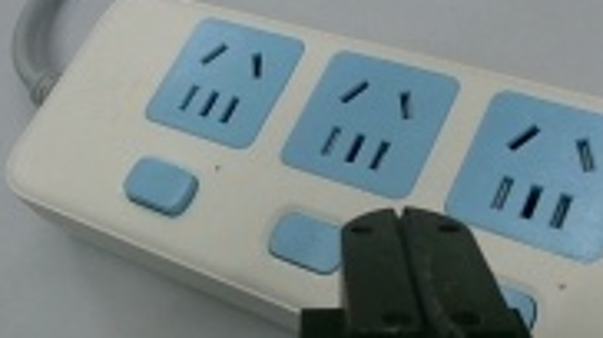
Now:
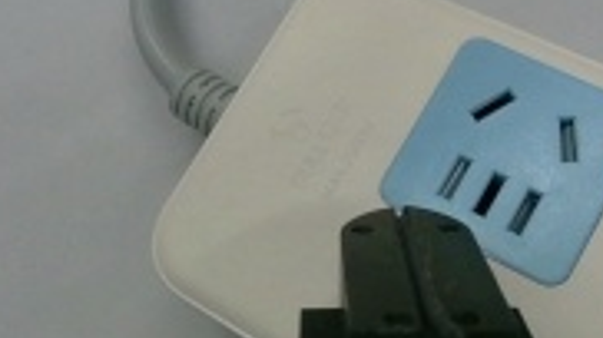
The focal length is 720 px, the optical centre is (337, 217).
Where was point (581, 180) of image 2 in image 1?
[263, 86]
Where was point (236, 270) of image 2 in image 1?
[57, 174]
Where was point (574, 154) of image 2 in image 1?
[260, 72]
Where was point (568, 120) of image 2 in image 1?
[257, 55]
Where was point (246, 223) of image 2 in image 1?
[64, 146]
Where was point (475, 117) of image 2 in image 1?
[203, 63]
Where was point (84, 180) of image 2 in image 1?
out of view
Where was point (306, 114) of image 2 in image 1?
[104, 77]
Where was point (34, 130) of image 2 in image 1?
out of view
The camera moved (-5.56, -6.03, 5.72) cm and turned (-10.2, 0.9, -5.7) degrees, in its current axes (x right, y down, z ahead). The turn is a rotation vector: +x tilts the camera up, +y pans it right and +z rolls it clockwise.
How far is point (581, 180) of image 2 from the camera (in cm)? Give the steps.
Match in image 1: (263, 86)
Lens distortion: small
Corrected for the turn = (263, 86) rotated by (10.2, -0.9, 5.7) degrees = (268, -60)
Shift in x = 268 - 581 = -313 px
Pixels from centre = 268 - 337 = -69 px
Depth = (focal length * move right - pixels from centre * move ahead) / shift = (720 * (-5.56) - (-69) * 5.72) / (-313) = (-4003.2 - (-394.68)) / (-313) = -3608.52 / (-313) = 11.5 cm
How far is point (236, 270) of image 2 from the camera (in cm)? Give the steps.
Match in image 1: (57, 174)
Lens distortion: small
Corrected for the turn = (57, 174) rotated by (10.2, -0.9, 5.7) degrees = (47, 12)
Shift in y = 12 - 270 = -258 px
Pixels from centre = 12 - 217 = -205 px
Depth = (focal length * move down - pixels from centre * move ahead) / shift = (720 * (-6.03) - (-205) * 5.72) / (-258) = (-4341.6 - (-1172.6)) / (-258) = -3169 / (-258) = 12.3 cm
